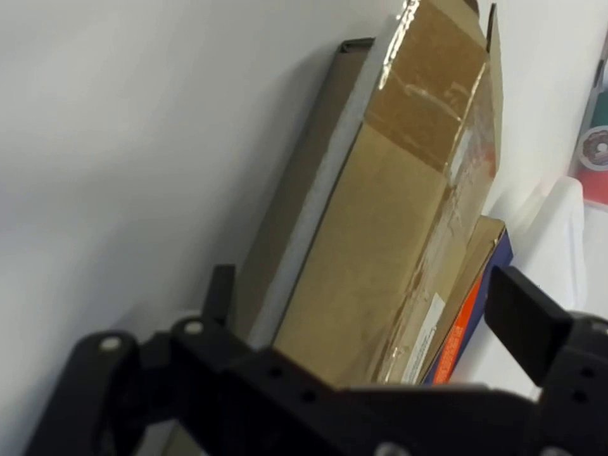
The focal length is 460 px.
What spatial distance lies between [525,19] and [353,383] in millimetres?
349

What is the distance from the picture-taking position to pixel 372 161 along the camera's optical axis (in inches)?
6.54

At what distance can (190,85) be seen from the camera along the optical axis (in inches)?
7.09

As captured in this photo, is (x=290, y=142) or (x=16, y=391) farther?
(x=290, y=142)

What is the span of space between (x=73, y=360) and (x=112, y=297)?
82mm

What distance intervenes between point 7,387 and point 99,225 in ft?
0.210

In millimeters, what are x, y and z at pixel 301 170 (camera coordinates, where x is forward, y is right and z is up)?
(214, -1, 26)

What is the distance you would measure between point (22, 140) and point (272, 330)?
0.335 ft

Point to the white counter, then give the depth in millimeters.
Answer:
(55, 158), 150 millimeters

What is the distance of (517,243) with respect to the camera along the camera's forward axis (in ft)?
1.215

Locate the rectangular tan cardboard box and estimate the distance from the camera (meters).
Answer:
(372,253), 0.171 meters

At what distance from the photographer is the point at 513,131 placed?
0.426m

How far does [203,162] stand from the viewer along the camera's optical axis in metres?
0.192

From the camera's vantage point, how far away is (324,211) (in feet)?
0.529

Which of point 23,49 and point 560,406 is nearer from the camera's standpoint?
point 560,406

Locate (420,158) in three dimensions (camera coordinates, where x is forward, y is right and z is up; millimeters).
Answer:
(175, 43, 26)

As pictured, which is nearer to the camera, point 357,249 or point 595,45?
point 357,249

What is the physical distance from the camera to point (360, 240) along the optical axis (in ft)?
0.552

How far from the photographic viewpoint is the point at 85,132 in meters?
0.155
